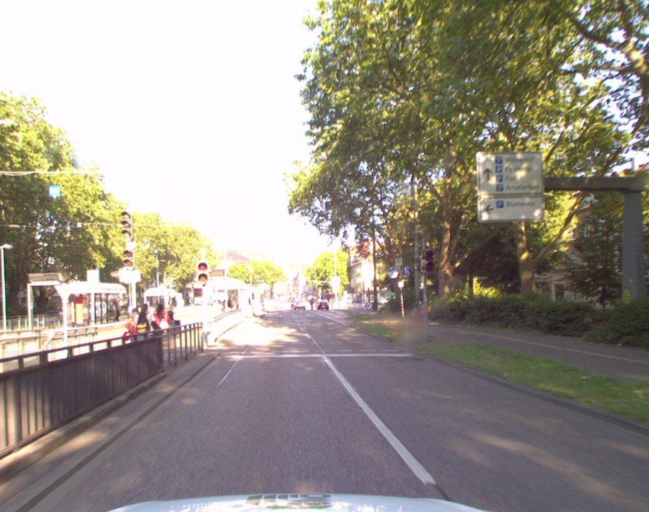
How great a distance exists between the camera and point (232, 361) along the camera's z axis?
45.4ft

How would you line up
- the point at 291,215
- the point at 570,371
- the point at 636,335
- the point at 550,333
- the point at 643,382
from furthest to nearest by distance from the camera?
the point at 291,215, the point at 550,333, the point at 636,335, the point at 570,371, the point at 643,382

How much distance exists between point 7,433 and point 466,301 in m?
24.6

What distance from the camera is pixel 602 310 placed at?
60.7ft

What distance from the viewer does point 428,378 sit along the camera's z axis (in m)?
10.5

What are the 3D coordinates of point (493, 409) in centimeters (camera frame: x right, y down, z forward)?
(237, 220, 754)

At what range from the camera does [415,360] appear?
13914 millimetres

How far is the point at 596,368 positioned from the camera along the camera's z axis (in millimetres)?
10772

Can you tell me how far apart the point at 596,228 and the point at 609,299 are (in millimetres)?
24519

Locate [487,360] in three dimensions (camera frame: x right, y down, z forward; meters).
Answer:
(3.85, 2.53, 12.74)

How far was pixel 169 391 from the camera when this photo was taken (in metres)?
8.65

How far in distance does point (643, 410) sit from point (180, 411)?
246 inches

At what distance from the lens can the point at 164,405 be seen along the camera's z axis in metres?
7.76

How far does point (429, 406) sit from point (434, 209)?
42.2m

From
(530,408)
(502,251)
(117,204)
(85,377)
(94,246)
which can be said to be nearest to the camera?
(85,377)

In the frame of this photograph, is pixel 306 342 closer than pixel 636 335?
No

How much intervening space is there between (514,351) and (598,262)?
24239 millimetres

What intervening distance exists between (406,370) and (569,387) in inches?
146

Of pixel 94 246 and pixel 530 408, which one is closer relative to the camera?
pixel 530 408

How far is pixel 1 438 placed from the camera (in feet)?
14.2

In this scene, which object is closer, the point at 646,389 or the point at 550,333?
the point at 646,389

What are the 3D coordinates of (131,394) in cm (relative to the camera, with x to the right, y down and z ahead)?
(-314, 220, 794)

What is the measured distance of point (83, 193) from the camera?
156 feet
